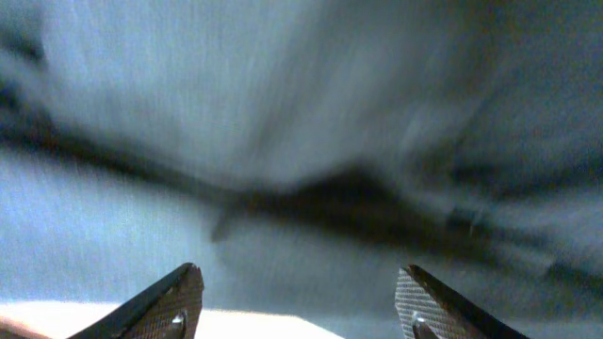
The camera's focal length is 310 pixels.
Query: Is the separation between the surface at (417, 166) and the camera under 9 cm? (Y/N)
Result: N
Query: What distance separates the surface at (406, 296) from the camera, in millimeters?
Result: I'd say 87 mm.
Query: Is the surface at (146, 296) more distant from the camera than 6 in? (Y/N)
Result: N
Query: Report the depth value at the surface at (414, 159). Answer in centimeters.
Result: The surface at (414, 159) sits about 11.1 cm away.
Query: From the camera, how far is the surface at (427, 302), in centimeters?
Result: Its depth is about 7.4 cm.
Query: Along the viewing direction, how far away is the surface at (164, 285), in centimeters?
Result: The camera is 7.5 cm from the surface at (164, 285).
